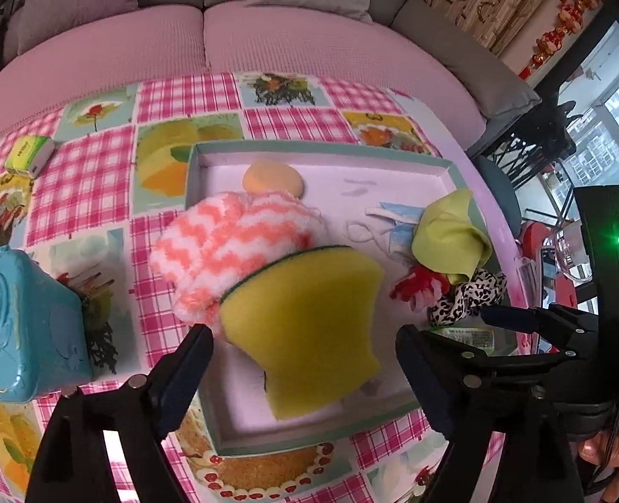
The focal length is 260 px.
Euclidean pixel x=350, y=75–pixel x=434, y=374 (centimetres): 47.4
pixel x=434, y=374 camera depth (centimetres): 7.2
camera-to-pixel x=323, y=310 distance (centimetres): 11.5
pixel x=132, y=198 or pixel x=353, y=142 farther away: pixel x=353, y=142
